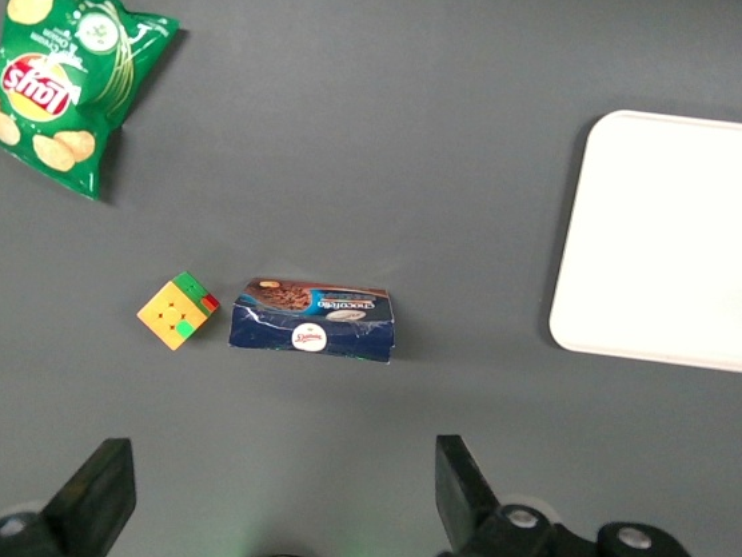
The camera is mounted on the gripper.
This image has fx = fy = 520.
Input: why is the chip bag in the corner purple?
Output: it's not purple, the chip bag is green.
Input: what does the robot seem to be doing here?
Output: it looks like it's about to pick up one of the items on the grey surface, maybe to move it to the white object, though nothing is being held yet.
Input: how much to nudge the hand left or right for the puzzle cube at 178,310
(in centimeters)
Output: left 13.1
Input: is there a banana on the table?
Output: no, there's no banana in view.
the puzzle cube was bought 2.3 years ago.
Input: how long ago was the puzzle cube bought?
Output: 2.3 years ago
